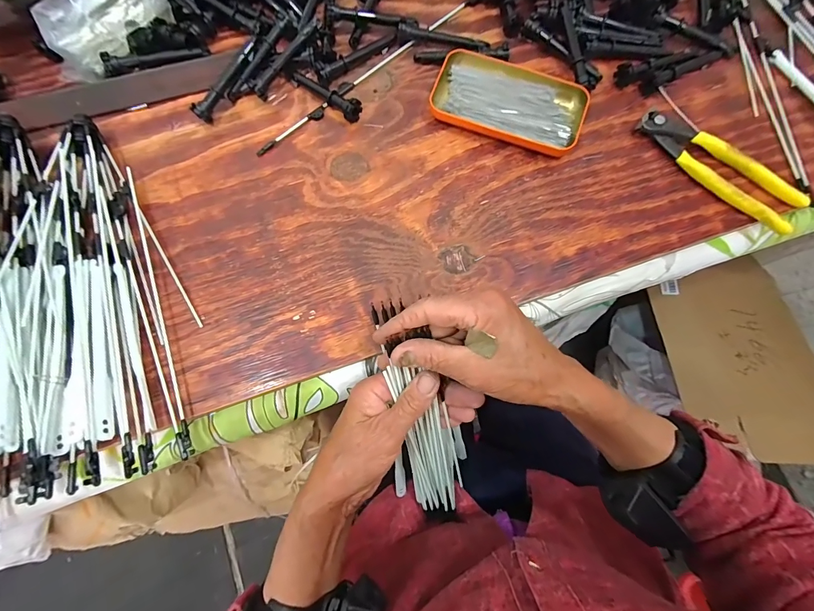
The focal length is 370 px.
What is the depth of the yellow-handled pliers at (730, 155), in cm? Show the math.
Opposite edges: (636, 126), (792, 225)
Real size parallel to the image plane ~ 17.3 cm
Size in the image = sqrt((792 - 636)**2 + (225 - 126)**2) = 185 px
Distance = focal length * real size / size in the image = 370 * 17.3 / 185 = 34.6 cm
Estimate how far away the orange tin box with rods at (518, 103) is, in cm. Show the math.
Opposite edges: (435, 79), (581, 126)
Real size parallel to the image plane ~ 15.0 cm
Size in the image = sqrt((581 - 435)**2 + (126 - 79)**2) = 153 px
Distance = focal length * real size / size in the image = 370 * 15.0 / 153 = 36.3 cm
